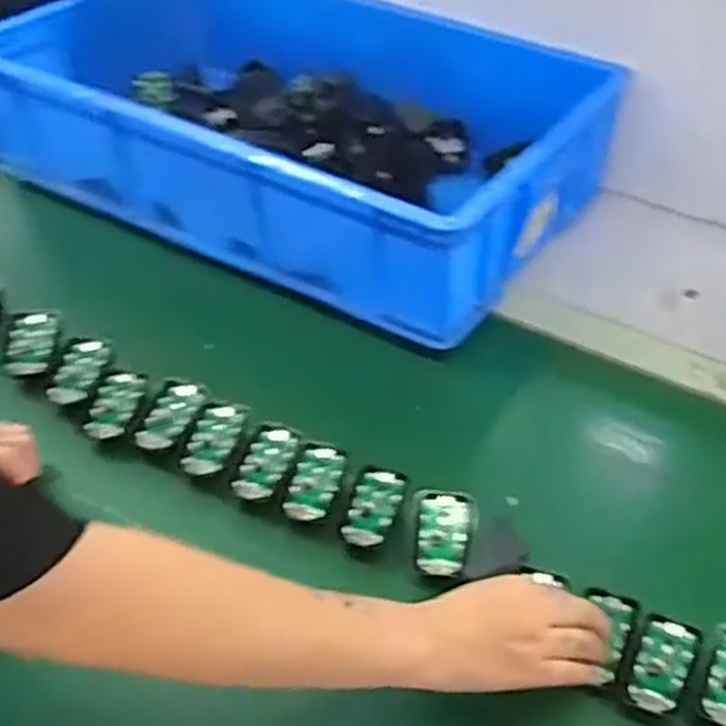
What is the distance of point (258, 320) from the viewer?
93.3 centimetres

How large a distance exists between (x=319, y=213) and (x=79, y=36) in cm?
48.3

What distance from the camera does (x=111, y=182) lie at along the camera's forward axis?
100.7 centimetres

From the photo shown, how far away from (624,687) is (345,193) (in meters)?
0.48

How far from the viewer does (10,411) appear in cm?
81.3

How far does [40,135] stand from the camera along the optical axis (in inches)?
39.96

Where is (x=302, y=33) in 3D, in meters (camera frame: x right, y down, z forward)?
(-0.071, -0.412, 1.195)

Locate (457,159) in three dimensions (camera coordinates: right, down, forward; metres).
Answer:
(0.123, -0.244, 1.106)

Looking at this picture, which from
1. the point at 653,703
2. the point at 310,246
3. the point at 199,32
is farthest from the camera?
the point at 199,32

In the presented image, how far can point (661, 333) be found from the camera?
874 millimetres

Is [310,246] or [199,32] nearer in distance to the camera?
[310,246]

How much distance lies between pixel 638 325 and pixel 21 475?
1.981 feet

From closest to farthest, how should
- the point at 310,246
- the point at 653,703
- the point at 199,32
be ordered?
the point at 653,703, the point at 310,246, the point at 199,32

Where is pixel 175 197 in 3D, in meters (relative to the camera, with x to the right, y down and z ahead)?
(-0.189, -0.163, 0.942)

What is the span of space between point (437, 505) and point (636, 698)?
21.5 cm

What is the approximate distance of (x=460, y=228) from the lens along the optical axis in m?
0.77

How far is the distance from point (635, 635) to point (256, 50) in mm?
947

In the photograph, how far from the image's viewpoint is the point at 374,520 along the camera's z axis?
67.0cm

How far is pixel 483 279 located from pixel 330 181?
17.1 centimetres

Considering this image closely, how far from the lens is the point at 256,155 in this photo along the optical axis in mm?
843

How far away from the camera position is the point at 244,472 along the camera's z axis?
71.6 centimetres
